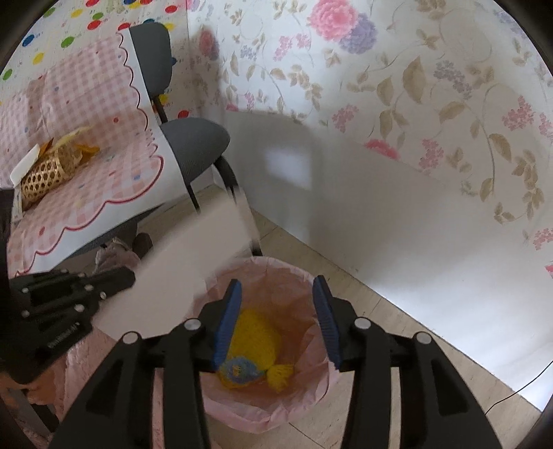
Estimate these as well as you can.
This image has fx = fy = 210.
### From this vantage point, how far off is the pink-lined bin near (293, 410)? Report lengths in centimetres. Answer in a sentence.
The range from the camera to the pink-lined bin near (293, 410) is 20.1 cm.

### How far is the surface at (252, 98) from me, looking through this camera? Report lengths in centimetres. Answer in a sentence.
Along the camera's viewing axis, the surface at (252, 98) is 52.5 cm out.

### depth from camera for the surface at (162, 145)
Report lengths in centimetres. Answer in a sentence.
Relative to the camera, the surface at (162, 145) sits at a depth of 27.8 cm.

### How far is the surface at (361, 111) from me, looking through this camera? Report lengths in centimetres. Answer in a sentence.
The surface at (361, 111) lies at roughly 34.1 cm from the camera.

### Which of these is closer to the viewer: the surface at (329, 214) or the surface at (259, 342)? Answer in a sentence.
In the comparison between the surface at (329, 214) and the surface at (259, 342), the closer to the camera is the surface at (259, 342).

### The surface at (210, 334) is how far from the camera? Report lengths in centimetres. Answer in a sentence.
By my estimate, the surface at (210, 334) is 7.3 cm from the camera.

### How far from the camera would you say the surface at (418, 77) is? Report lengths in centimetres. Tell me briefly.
The surface at (418, 77) is at a depth of 21.8 cm.

